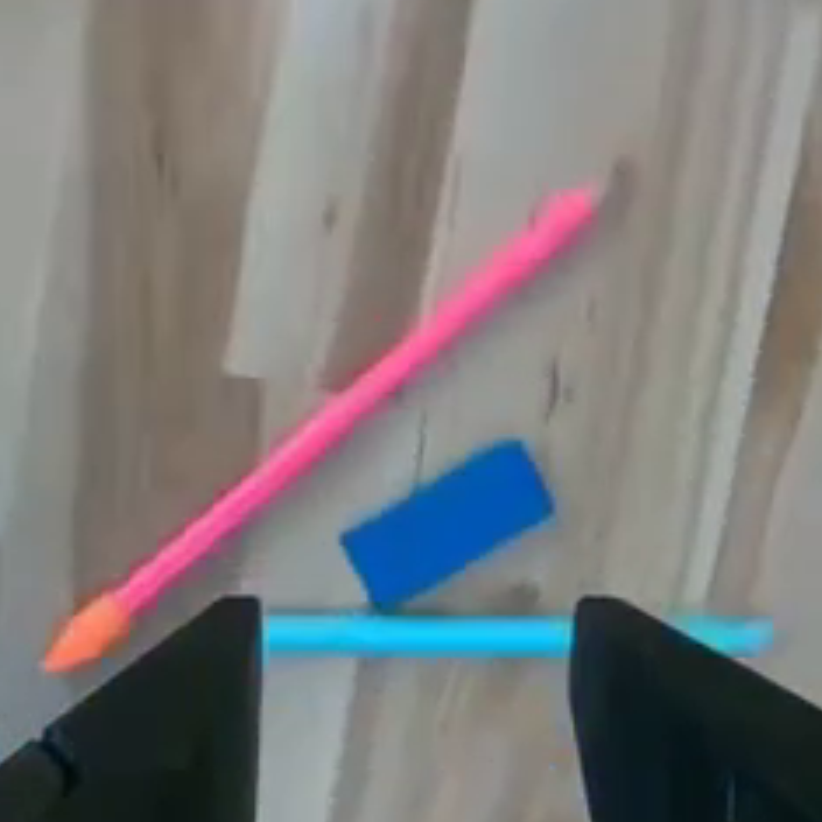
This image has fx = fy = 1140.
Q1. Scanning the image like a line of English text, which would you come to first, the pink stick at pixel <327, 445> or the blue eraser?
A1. the pink stick

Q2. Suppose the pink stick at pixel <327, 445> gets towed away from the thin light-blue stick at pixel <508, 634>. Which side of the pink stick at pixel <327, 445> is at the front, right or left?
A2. left

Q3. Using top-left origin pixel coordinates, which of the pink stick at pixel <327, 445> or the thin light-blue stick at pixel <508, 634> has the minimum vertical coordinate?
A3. the pink stick

